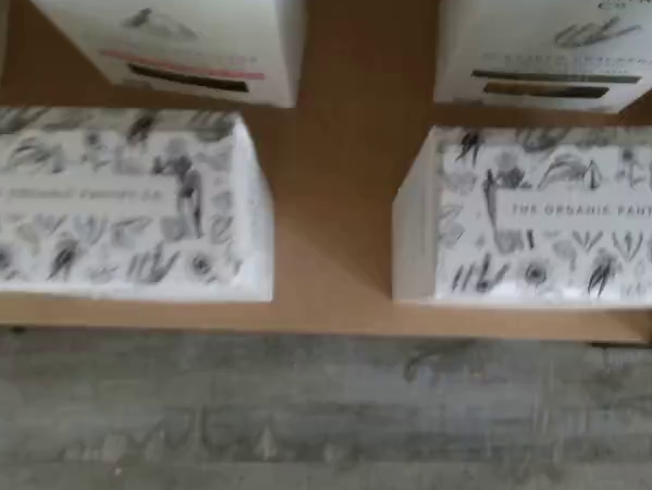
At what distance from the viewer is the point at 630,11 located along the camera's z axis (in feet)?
0.961

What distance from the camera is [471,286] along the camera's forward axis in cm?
23.5

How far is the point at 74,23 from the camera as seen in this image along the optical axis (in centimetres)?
33.3

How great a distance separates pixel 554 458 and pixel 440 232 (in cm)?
31.7

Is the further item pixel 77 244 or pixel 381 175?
pixel 381 175

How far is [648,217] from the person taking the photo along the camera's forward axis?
0.773 feet

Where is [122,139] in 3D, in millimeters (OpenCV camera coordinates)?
(-73, -37, 238)

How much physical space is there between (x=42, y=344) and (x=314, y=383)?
0.652 ft

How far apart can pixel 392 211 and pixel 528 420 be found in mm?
195

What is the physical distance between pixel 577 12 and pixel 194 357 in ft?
1.107

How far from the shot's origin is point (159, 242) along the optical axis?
23.7 centimetres

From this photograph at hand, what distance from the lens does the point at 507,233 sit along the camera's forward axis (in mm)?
235

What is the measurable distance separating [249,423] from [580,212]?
317 mm

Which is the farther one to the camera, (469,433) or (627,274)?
(469,433)

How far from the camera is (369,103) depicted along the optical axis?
16.92 inches

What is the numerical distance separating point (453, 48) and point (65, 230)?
8.86 inches

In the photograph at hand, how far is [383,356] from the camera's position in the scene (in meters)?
0.486

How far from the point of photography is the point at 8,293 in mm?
418

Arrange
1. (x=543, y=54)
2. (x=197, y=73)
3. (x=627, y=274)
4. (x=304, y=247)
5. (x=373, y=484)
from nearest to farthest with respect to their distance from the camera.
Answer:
(x=627, y=274), (x=543, y=54), (x=197, y=73), (x=304, y=247), (x=373, y=484)

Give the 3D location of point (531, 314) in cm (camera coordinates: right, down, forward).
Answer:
(13.1, 4.4, 41.5)

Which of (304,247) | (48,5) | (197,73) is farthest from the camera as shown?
(304,247)

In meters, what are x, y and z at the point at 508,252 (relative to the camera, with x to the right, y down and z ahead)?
(0.066, 0.003, 0.235)

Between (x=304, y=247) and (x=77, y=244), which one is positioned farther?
(x=304, y=247)
